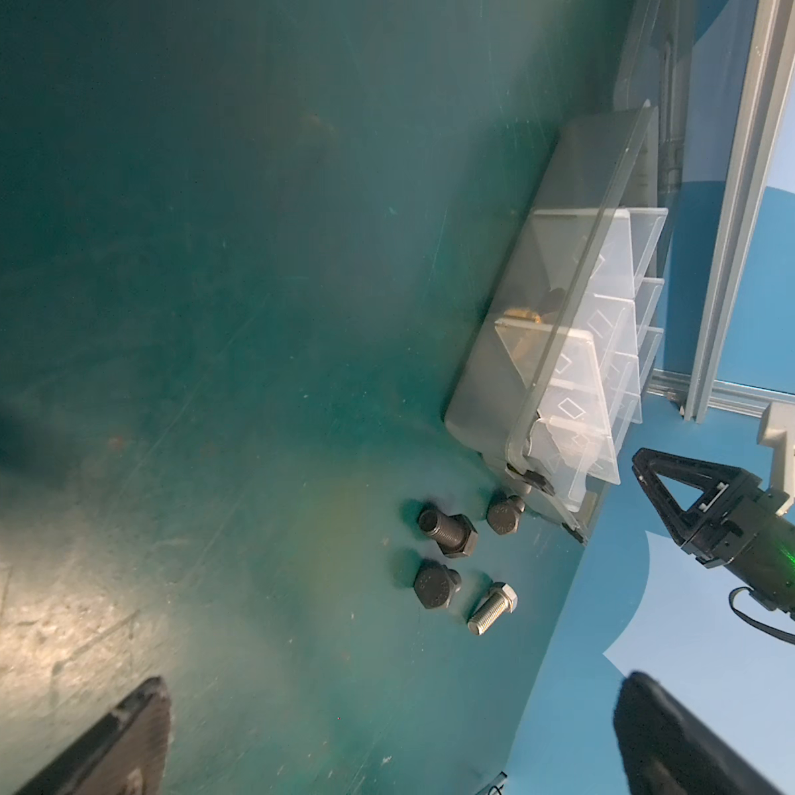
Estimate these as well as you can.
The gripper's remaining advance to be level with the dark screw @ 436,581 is 13.6 cm.
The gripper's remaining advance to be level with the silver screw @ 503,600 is 21.1 cm.
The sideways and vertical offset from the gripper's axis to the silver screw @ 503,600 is 9.1 cm to the right and 21.9 cm down.
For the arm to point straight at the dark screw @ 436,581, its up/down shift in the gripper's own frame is 11.9 cm down.
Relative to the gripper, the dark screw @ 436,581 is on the right.
